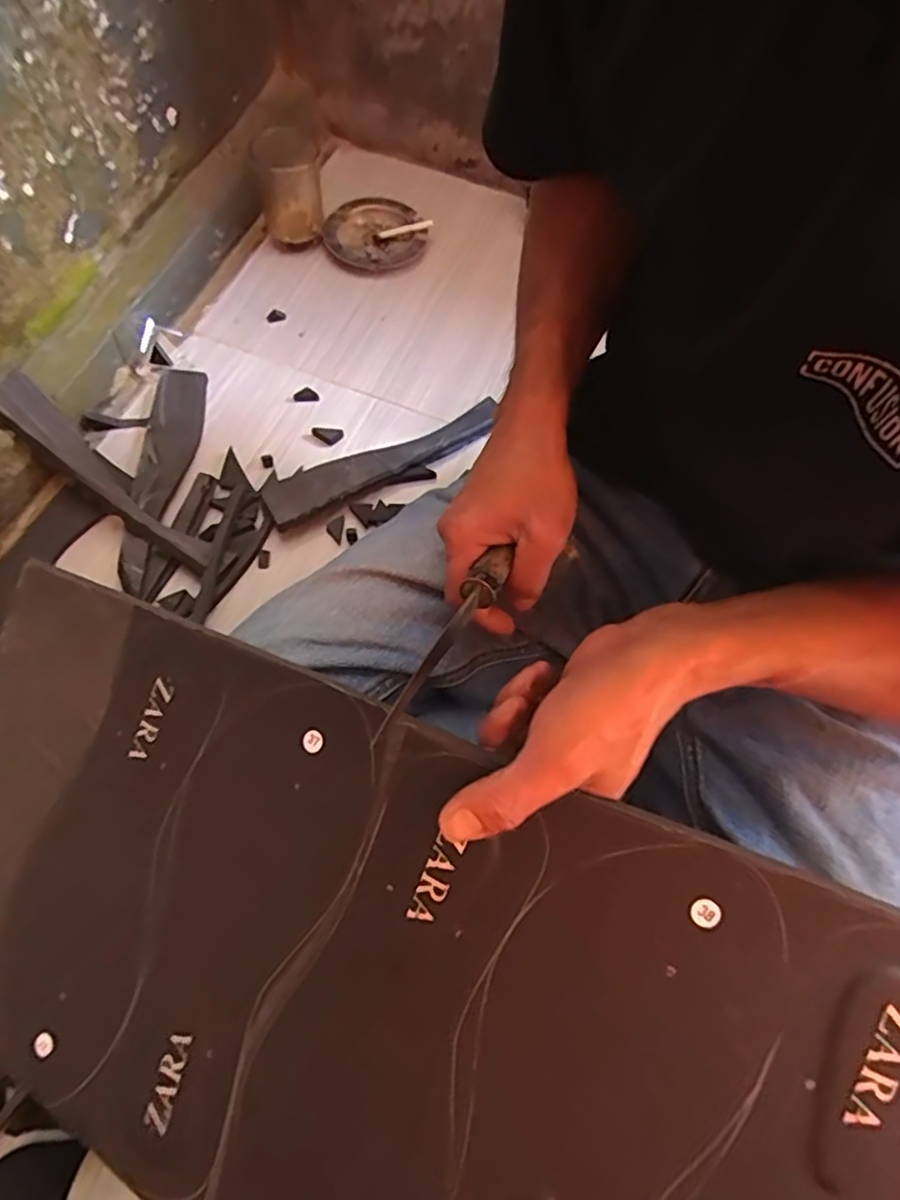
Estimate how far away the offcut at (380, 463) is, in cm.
59.6
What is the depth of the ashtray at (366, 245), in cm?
72.5
